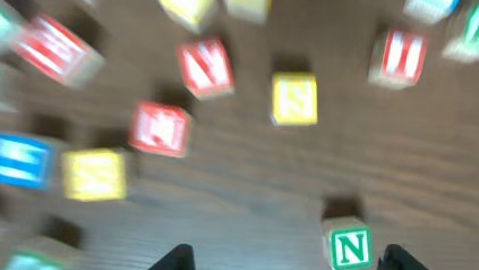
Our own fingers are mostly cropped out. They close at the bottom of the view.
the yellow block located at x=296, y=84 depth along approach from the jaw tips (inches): 7
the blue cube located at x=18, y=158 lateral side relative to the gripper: left
